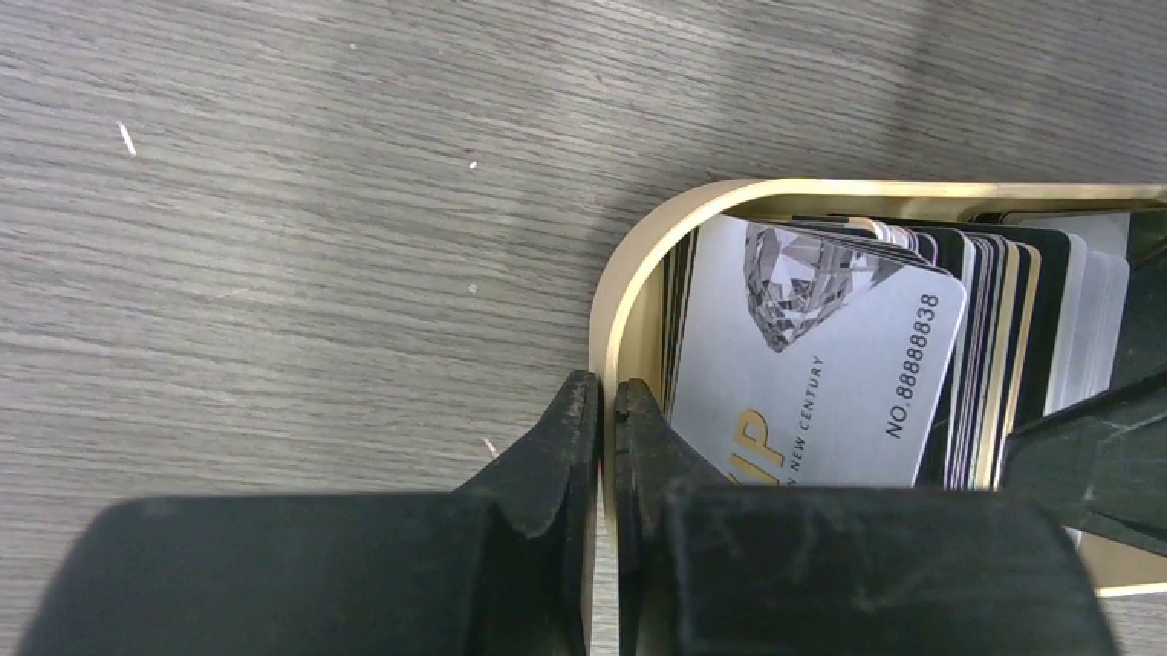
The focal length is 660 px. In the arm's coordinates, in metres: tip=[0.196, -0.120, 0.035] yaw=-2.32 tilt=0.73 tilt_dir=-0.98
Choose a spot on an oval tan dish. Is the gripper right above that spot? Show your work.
Oval tan dish: at (1131, 571)
Going straight down, the gripper lands at: (585, 367)
Error right in the image ≈ 0.133 m
Error up in the image ≈ -0.049 m
Image right, in the arm's axes = (cos(yaw), sin(yaw)) = (cos(-2.32), sin(-2.32)) = (-0.681, -0.732)
Image up, in the arm's axes = (-sin(yaw), cos(yaw)) = (0.732, -0.681)
Move = error right × image right + error up × image up = 0.133 × (-0.681, -0.732) + (-0.049) × (0.732, -0.681) = (-0.126, -0.064) m
New position = tip + move = (0.196, -0.120) + (-0.126, -0.064) = (0.070, -0.184) m
Distance to move = √((-0.126)² + (-0.064)²) = 0.141 m
Lined up (within 0.02 m)? 0.141 ≥ 0.02, so no
